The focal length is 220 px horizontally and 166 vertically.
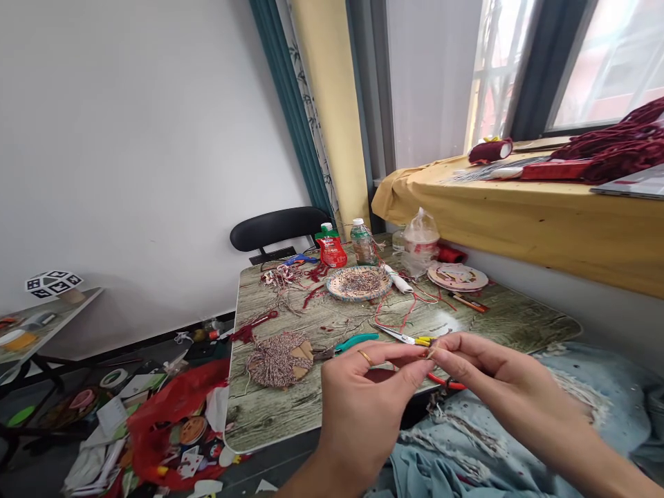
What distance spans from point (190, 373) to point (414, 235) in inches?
44.32

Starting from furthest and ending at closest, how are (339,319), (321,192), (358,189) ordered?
(321,192) → (358,189) → (339,319)

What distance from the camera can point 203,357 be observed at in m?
1.085

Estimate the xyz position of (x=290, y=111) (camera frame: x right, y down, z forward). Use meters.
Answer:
(-0.154, -0.663, 0.783)

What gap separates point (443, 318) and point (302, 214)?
791 mm

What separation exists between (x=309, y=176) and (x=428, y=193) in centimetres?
53.8

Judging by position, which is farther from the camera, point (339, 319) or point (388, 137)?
point (388, 137)

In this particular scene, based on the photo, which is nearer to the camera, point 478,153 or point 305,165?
point 478,153

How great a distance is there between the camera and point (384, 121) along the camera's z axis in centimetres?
70.5

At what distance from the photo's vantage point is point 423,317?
519 millimetres

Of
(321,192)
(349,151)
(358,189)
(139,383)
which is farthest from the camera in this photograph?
(139,383)

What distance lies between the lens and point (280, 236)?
112.6 centimetres

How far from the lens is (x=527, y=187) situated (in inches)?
17.93

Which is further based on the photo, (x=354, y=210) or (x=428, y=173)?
(x=354, y=210)

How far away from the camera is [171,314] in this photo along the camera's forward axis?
4.540 feet

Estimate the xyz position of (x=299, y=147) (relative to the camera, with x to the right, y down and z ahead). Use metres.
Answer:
(-0.134, -0.547, 0.878)

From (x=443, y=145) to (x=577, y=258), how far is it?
615 mm

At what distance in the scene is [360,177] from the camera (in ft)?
2.671

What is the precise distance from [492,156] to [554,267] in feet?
1.579

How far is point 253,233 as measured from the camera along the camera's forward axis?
0.986 metres

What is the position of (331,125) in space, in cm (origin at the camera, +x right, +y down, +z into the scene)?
(-0.3, -50.7, 68.1)

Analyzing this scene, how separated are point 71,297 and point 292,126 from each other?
1399 millimetres

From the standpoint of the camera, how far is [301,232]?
1.181m
